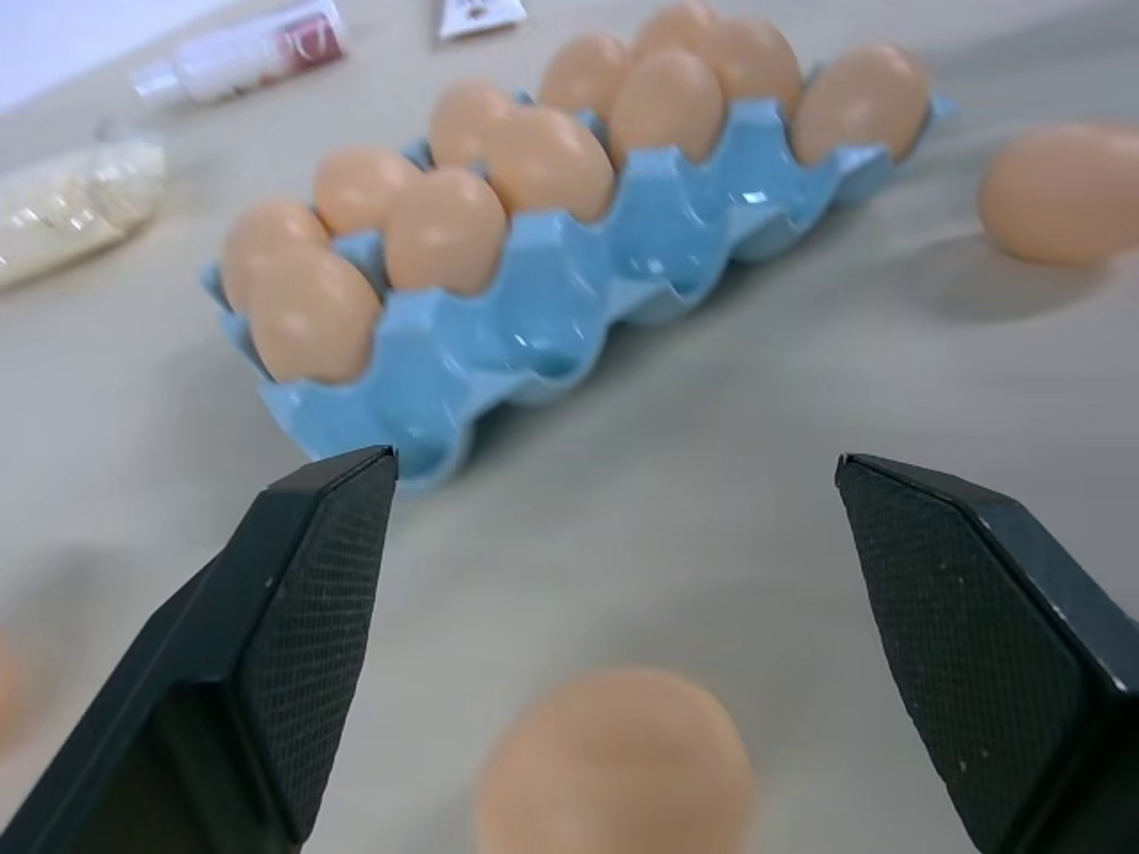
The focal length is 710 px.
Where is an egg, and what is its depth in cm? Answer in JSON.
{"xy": [867, 98], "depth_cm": 23.2}
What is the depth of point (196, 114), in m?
0.506
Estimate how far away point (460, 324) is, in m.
0.199
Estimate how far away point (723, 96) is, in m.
0.237
